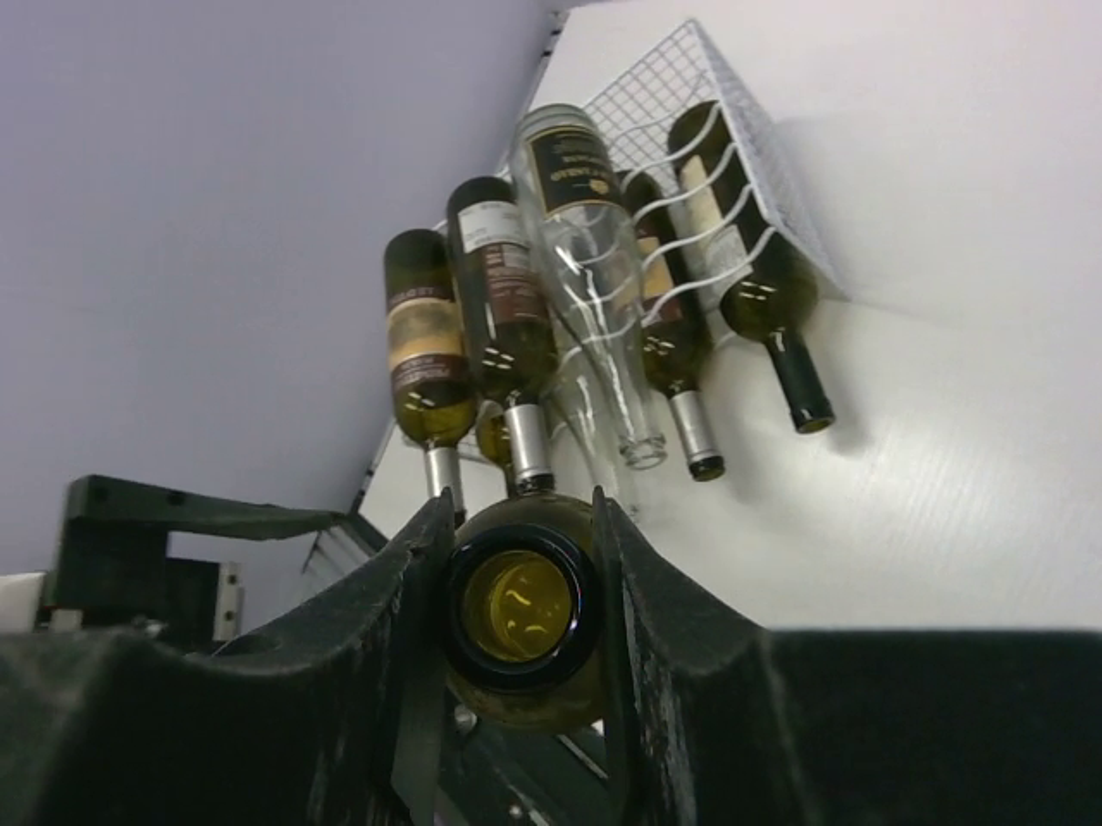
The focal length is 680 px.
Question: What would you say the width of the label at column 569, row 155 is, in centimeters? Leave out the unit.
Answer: 5.8

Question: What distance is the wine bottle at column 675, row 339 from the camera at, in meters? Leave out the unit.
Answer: 0.543

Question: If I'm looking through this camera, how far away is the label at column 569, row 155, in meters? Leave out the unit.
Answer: 0.511

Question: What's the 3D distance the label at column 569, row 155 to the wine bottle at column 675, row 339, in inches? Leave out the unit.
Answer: 6.5

